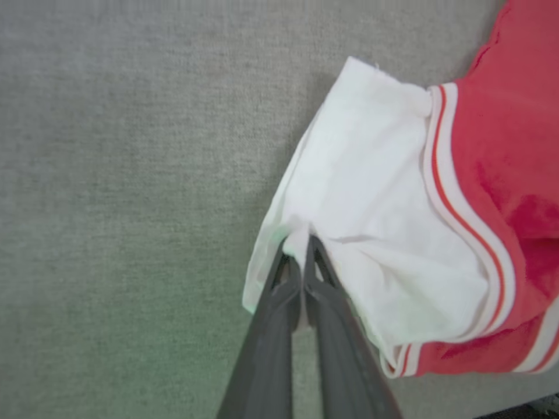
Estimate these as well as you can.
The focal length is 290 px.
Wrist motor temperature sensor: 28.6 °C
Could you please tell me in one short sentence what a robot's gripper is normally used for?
It is normally used for grasping, holding and moving objects.

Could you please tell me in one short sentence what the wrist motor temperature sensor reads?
The wrist motor temperature sensor reads 28.6 °C.

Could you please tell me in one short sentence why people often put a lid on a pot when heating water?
A lid keeps heat in, so the water boils sooner.

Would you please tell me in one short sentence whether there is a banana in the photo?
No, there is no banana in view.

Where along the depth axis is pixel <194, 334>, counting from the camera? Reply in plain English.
In this image, the depth of pixel <194, 334> is roughly 12.8 centimetres.

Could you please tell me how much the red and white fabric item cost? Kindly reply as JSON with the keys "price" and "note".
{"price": null, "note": "Sorry, the price can't be told from the photo."}

